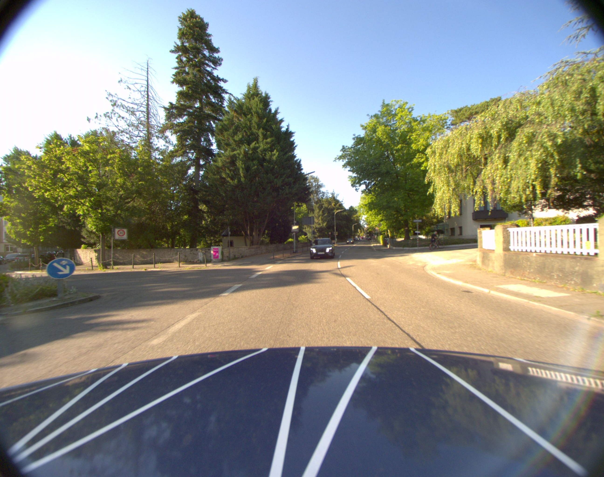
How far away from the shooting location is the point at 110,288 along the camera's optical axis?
889cm

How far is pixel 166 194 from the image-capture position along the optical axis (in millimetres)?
20033

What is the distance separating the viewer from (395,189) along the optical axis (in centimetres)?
2753

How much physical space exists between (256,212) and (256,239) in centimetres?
433

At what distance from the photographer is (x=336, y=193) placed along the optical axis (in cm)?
7949

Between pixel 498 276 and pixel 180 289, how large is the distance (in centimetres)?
1191

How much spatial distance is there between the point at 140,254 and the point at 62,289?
13.3 meters

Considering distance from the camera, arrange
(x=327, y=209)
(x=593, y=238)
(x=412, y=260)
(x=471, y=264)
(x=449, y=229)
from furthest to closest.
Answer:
(x=327, y=209) → (x=449, y=229) → (x=412, y=260) → (x=471, y=264) → (x=593, y=238)

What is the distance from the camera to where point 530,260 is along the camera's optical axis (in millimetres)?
6681

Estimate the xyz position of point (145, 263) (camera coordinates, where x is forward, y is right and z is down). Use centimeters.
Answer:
(1909, -1423, 201)

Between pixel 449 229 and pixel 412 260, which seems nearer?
pixel 412 260

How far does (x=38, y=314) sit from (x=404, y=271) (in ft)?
42.1

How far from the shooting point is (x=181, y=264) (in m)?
17.9

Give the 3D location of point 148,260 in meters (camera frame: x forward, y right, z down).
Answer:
(15.42, -11.28, 1.44)

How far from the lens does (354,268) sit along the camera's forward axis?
11.9 metres

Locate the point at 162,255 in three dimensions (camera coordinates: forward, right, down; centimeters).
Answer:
(1858, -1237, 131)

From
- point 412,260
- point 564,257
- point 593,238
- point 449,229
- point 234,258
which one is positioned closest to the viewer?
point 593,238

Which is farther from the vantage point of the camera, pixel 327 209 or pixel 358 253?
pixel 327 209

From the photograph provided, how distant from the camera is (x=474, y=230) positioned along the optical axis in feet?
76.6

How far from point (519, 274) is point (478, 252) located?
3.75 metres

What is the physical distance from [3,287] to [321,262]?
1386 cm

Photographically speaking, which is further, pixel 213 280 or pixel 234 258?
pixel 234 258

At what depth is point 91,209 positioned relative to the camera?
53.2 feet
